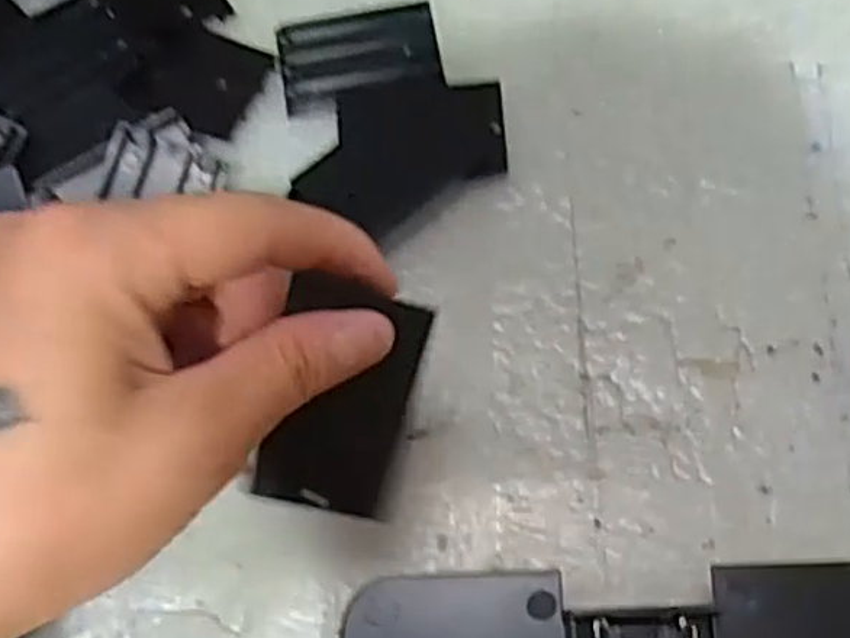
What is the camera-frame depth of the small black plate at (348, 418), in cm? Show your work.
Opposite edges: (363, 285), (308, 506)
Actual span parallel to the image plane ≈ 5.7 cm
Span in pixels = √((363 − 308)² + (506 − 285)²) = 228 px
Focal length ≈ 940 px
Depth = focal length × actual span ÷ span in pixels = 940 × 5.7 ÷ 228 = 23.5 cm
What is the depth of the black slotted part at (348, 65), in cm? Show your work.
Opposite edges: (279, 71), (436, 40)
Actual span parallel to the image plane ≈ 5.5 cm
Span in pixels = √((436 − 279)² + (71 − 40)²) = 160 px
Depth = focal length × actual span ÷ span in pixels = 940 × 5.5 ÷ 160 = 32.3 cm
